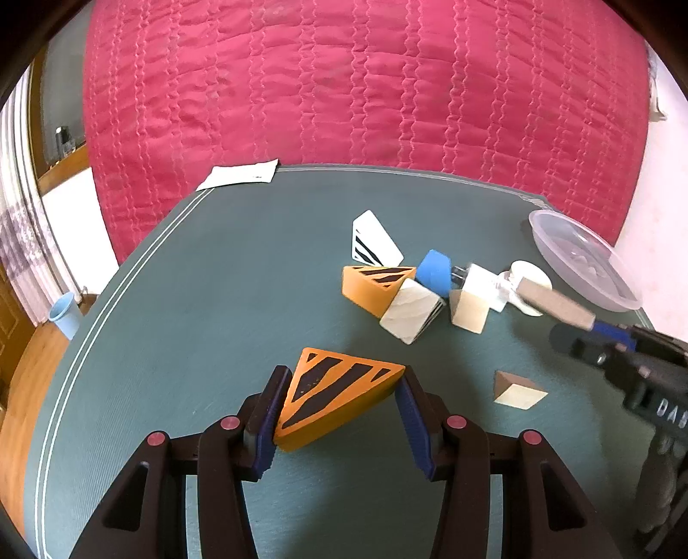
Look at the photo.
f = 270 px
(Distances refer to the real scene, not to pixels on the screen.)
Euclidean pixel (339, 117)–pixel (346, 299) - 16.3 inches
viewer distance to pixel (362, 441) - 5.4 inches
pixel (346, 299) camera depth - 8.5 inches
